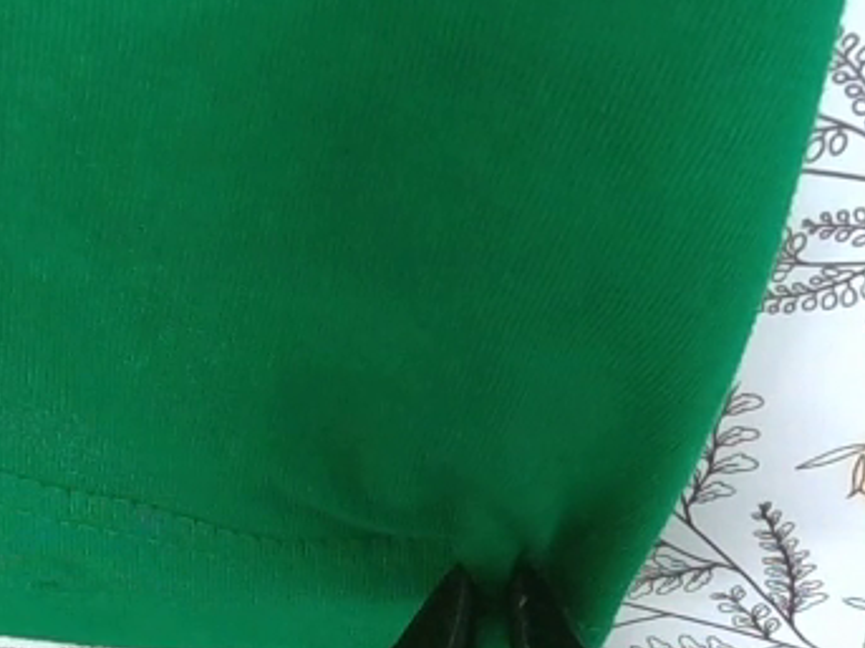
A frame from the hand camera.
does the green cloth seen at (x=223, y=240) fall within 10 centimeters of gripper tips
Return a boolean.
Answer: true
